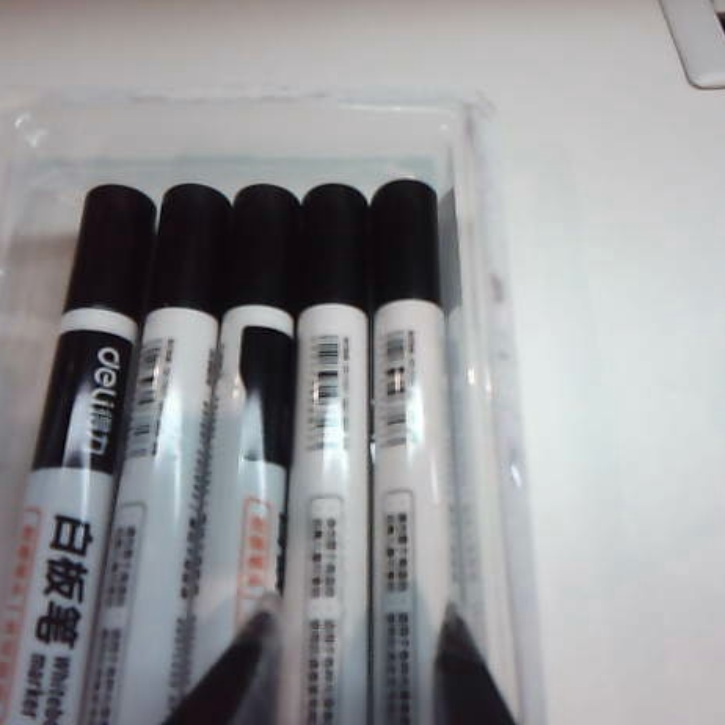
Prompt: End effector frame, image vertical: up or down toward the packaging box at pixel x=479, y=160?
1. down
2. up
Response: 2. up

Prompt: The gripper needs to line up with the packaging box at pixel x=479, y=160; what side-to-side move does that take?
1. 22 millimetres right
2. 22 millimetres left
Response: 1. 22 millimetres right

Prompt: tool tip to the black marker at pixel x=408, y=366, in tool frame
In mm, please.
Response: 5 millimetres right; 9 millimetres up; 56 millimetres forward.

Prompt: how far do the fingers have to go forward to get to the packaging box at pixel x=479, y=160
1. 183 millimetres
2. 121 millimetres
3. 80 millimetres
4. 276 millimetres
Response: 2. 121 millimetres

